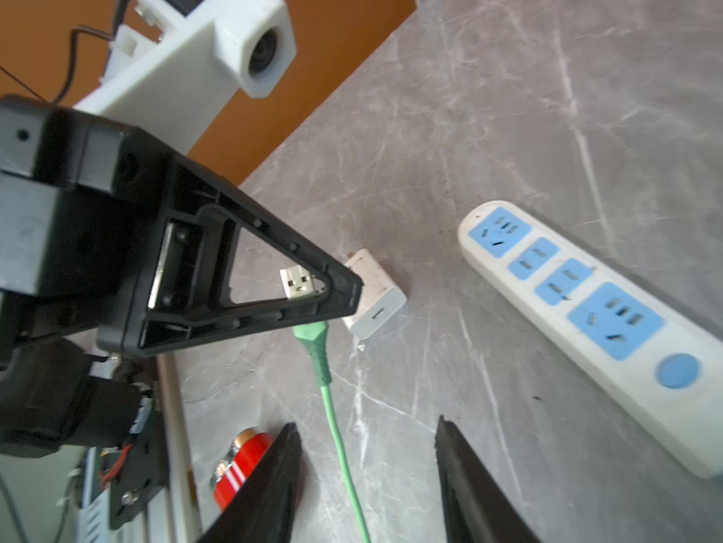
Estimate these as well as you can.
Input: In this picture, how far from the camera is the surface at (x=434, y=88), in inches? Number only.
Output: 15.9
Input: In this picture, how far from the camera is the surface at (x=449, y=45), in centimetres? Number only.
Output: 43.6
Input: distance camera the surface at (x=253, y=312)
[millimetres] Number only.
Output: 116
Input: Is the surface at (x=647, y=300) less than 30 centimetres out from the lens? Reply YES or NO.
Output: YES
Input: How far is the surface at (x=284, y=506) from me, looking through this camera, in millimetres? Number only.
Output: 81
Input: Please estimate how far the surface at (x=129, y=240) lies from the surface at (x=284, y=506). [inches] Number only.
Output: 3.5
